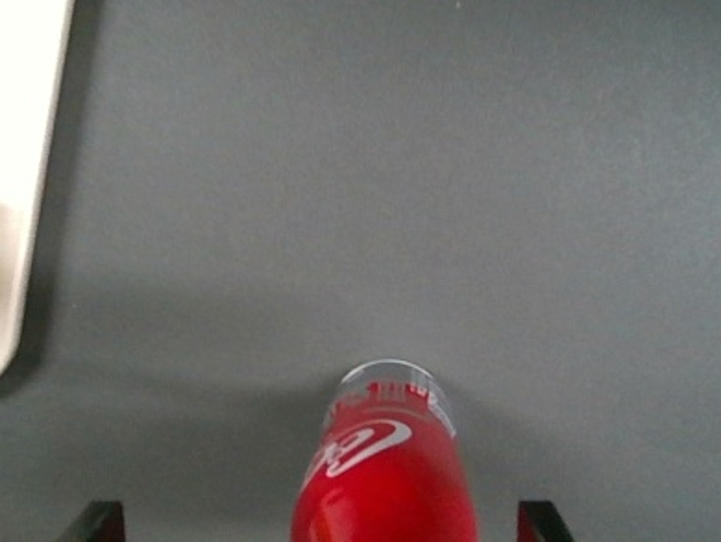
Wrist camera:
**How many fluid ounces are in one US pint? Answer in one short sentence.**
There are 16 US fluid ounces in one US pint.

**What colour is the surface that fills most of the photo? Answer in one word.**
Grey

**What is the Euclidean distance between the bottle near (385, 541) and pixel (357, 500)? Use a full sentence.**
The distance of the bottle near (385, 541) from pixel (357, 500) is about 1.6 centimeters.

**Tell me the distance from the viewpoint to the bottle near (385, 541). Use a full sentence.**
The estimated depth of the bottle near (385, 541) from the camera is 16.1 centimeters.

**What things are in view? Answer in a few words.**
A red Coca-Cola can, part of a white tray-like object, two dark gripper tips, a grey surface

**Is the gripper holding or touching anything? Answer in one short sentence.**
The gripper's jaws are open on either side of a red can, and they don't appear to be touching it.

